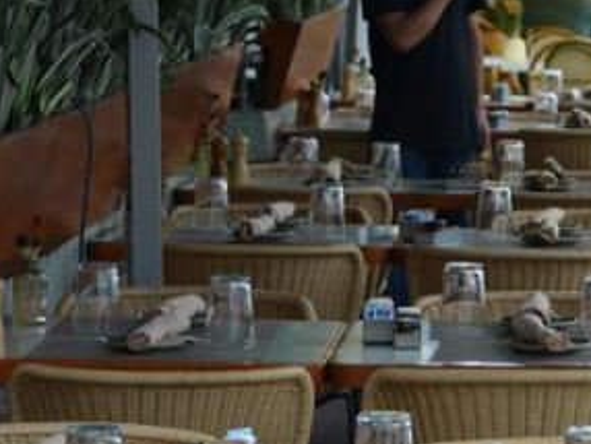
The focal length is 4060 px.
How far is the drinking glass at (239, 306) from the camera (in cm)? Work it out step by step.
Endpoints: (240, 276), (239, 344)
Real size: about 15.7 cm
Size in the image = sqrt((240 - 239)^2 + (344 - 276)^2) = 68 px
Distance = focal length * real size / size in the image = 4060 * 15.7 / 68 = 937.4 cm
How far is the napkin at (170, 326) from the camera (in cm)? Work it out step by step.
Endpoints: (133, 352), (197, 294)
Real size: about 19.5 cm
Size in the image = sqrt((197 - 133)^2 + (352 - 294)^2) = 86 px
Distance = focal length * real size / size in the image = 4060 * 19.5 / 86 = 920.6 cm
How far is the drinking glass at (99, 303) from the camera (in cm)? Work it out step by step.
Endpoints: (113, 263), (95, 334)
Real size: about 17.2 cm
Size in the image = sqrt((113 - 95)^2 + (334 - 263)^2) = 73 px
Distance = focal length * real size / size in the image = 4060 * 17.2 / 73 = 956.6 cm
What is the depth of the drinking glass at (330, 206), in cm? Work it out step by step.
Endpoints: (327, 178), (327, 228)
Real size: about 15.0 cm
Size in the image = 228 - 178 = 50 px
Distance = focal length * real size / size in the image = 4060 * 15.0 / 50 = 1218.0 cm
